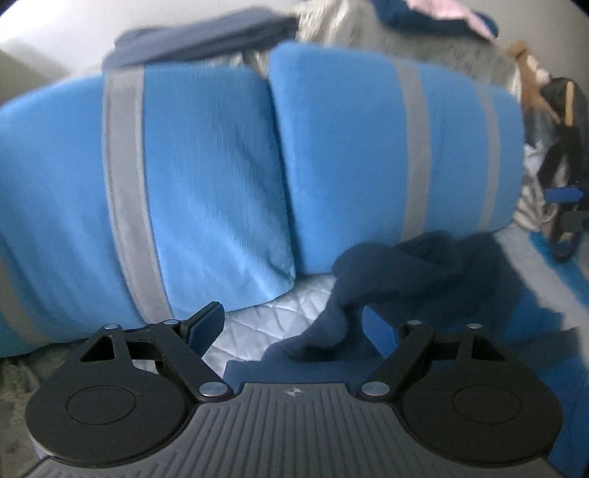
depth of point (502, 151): 400 mm
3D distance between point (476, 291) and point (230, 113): 399 mm
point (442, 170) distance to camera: 365 mm
